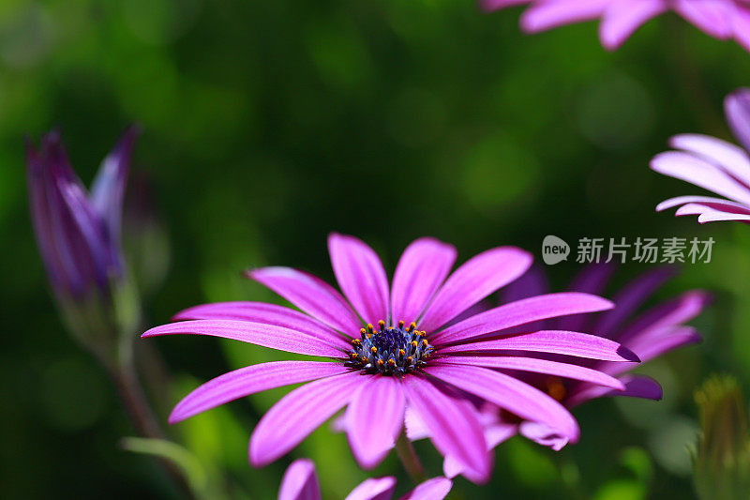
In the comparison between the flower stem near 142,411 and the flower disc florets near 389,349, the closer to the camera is the flower disc florets.
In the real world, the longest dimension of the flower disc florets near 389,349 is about 1.1cm.
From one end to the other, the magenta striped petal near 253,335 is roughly 2.5cm.
